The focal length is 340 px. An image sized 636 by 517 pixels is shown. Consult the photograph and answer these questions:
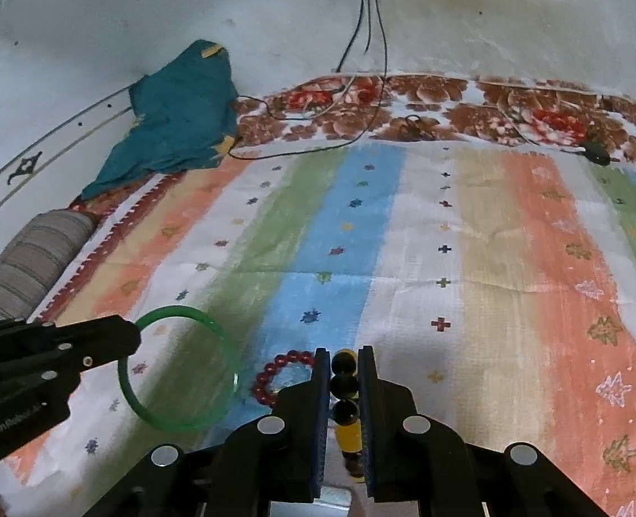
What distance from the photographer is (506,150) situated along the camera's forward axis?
0.604 meters

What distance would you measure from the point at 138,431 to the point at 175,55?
1.237 metres

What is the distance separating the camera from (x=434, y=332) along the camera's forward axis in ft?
1.061

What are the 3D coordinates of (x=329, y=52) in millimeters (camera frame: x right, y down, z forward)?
(21, -621, 899)

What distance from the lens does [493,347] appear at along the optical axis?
29.4cm

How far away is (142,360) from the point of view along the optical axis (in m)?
0.367

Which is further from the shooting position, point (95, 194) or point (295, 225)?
point (95, 194)

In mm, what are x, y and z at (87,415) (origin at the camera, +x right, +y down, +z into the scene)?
(-279, 177, 308)

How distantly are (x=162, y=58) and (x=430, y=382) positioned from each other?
1363 millimetres

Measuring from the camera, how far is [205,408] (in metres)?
0.307

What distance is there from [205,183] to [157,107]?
1.608 ft

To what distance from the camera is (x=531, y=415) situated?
0.764ft

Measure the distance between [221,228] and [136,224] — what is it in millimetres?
244

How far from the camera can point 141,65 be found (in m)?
1.086

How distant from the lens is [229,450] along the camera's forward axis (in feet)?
0.222

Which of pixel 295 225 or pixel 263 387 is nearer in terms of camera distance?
pixel 263 387

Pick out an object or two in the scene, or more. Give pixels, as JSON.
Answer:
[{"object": "red bead bracelet", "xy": [274, 367]}]
